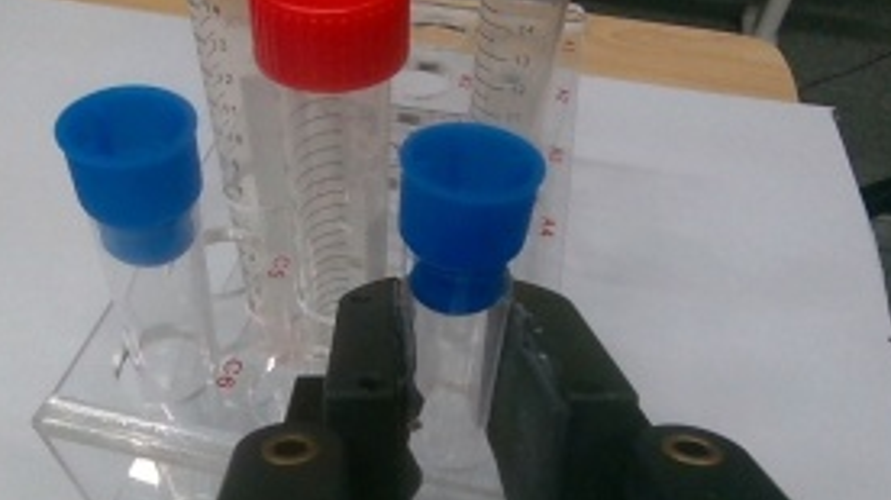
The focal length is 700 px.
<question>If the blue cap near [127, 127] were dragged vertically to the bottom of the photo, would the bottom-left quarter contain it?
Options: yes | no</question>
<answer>yes</answer>
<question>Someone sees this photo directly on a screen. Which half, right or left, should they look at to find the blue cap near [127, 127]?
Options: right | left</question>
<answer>left</answer>
